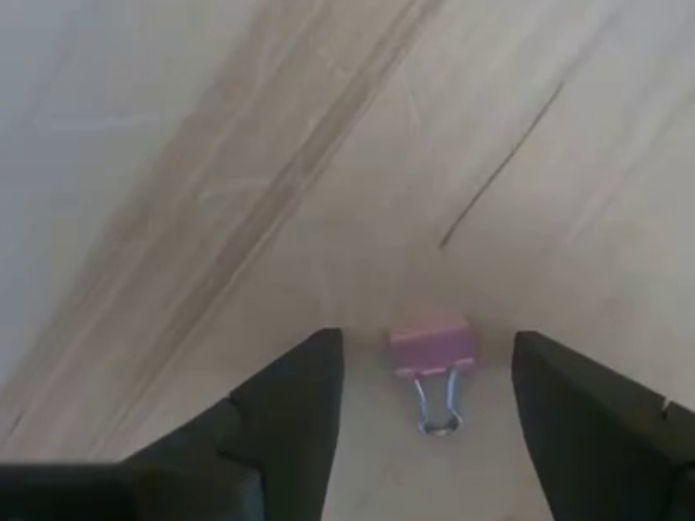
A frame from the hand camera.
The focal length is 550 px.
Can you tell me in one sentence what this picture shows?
A small pink binder clip with silver wire handles lies on a pale, wood-grained surface between the two dark fingers of an open gripper.

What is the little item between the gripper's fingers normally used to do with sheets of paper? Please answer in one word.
Holding

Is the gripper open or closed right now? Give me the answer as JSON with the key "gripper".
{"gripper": "open"}

how far the small pink binder clip located at (430, 355) from pixel (170, 229)
Measure in millimetres. A rough figure will do. Number only.
51

For this image, is pixel (233, 34) less than 140 mm away from the camera? Reply YES or NO.
YES

